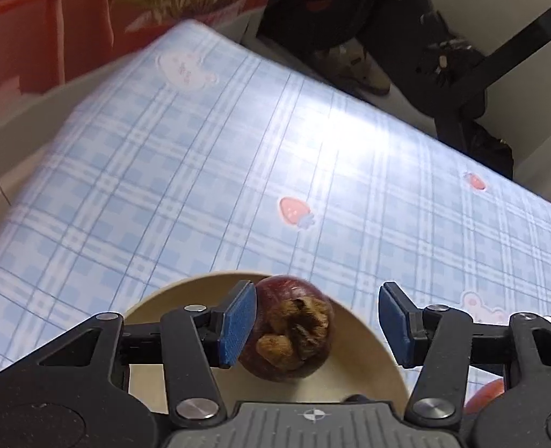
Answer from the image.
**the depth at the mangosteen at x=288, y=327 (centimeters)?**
Roughly 19.1 centimeters

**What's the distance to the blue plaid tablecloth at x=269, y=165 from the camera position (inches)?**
Roughly 12.6 inches

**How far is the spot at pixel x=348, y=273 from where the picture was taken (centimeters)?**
Roughly 28.9 centimeters

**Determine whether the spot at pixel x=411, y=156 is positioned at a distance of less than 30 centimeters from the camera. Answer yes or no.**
No

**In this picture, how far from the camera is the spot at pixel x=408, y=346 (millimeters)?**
Roughly 102 millimeters

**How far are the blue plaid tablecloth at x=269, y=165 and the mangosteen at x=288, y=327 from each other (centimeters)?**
Roughly 16.1 centimeters

